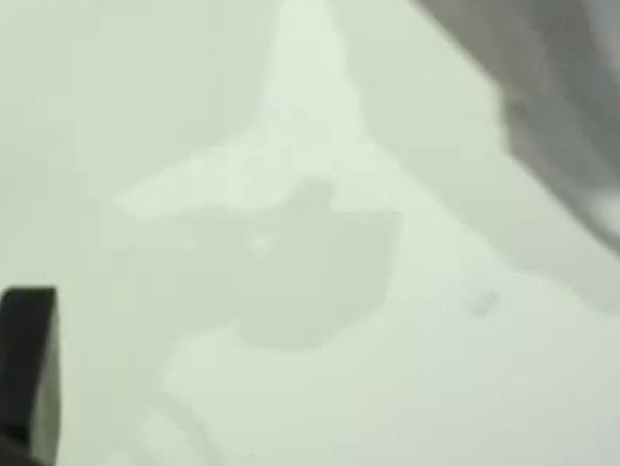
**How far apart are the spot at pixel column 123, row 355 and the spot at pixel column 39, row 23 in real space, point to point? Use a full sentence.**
Measured in 3D, the distance from the spot at pixel column 123, row 355 to the spot at pixel column 39, row 23 is 118 mm.

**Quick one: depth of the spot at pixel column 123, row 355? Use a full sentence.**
The camera depth at the spot at pixel column 123, row 355 is 370 mm.

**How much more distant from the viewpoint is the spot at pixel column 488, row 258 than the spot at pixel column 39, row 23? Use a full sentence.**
The range offset of the spot at pixel column 488, row 258 beyond the spot at pixel column 39, row 23 is 53 mm.

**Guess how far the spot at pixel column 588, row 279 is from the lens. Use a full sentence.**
The estimated depth of the spot at pixel column 588, row 279 from the camera is 355 mm.

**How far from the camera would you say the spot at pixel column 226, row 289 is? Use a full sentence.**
The camera is separated from the spot at pixel column 226, row 289 by 354 mm.

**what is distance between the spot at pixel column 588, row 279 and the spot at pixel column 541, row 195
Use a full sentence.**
The Euclidean distance from the spot at pixel column 588, row 279 to the spot at pixel column 541, row 195 measures 34 mm.

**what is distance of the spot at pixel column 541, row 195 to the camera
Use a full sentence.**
The spot at pixel column 541, row 195 lies at roughly 337 mm from the camera.

